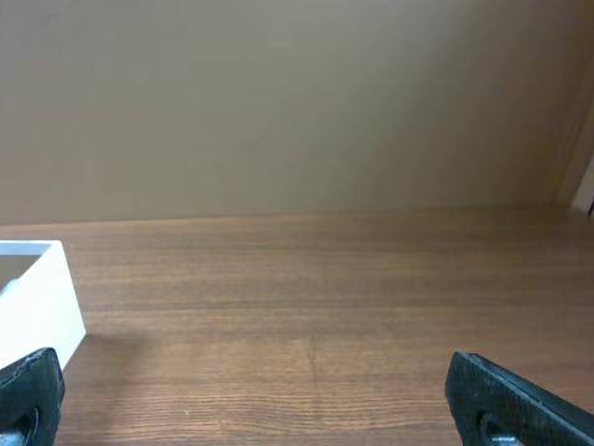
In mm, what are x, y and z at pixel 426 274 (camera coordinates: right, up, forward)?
(151, -60, 485)

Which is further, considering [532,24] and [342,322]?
[532,24]

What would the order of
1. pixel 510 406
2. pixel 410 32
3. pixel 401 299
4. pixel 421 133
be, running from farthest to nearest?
pixel 421 133 > pixel 410 32 > pixel 401 299 > pixel 510 406

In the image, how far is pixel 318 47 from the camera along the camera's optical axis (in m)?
0.53

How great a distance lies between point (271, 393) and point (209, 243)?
264 millimetres

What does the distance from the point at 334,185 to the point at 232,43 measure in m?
0.25

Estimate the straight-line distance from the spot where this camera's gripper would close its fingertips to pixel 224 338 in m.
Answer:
0.29

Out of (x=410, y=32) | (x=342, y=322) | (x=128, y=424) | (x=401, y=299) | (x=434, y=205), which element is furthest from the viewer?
(x=434, y=205)

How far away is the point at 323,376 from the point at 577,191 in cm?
57.7

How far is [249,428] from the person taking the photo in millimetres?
291

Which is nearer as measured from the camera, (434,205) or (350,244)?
(350,244)

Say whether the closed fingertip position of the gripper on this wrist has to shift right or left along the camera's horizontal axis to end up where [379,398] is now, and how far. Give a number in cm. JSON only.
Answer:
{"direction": "right", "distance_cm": 7.2}

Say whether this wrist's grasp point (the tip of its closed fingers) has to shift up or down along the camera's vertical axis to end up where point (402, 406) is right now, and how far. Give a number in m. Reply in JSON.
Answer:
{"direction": "down", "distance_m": 0.107}

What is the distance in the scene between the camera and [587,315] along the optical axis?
0.42 meters

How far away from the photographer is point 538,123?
2.025 ft

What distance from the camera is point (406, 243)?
1.811 feet

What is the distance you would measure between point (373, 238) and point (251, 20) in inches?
12.86

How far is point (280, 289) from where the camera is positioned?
45.0 centimetres

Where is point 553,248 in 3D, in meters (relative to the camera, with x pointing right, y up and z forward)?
(0.336, -0.033, 0.551)

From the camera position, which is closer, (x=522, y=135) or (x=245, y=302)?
(x=245, y=302)

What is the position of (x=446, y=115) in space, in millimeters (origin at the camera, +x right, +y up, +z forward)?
(213, 154, 594)

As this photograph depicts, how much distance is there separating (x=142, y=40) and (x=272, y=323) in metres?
0.39

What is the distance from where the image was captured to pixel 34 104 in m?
0.51

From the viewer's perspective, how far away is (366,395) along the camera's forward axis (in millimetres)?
323

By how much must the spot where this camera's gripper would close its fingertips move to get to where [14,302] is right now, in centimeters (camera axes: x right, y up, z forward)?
(-18.9, -2.1, 16.8)

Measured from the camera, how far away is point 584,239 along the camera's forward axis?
1.890ft

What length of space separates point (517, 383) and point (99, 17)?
566 millimetres
